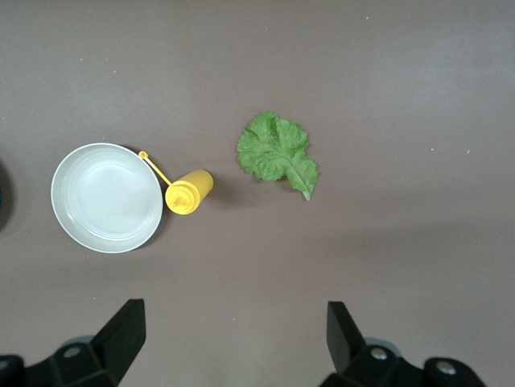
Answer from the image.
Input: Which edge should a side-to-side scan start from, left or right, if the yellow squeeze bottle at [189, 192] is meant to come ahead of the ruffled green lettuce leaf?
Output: left
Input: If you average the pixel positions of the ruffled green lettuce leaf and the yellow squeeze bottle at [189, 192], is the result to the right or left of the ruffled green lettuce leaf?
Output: left
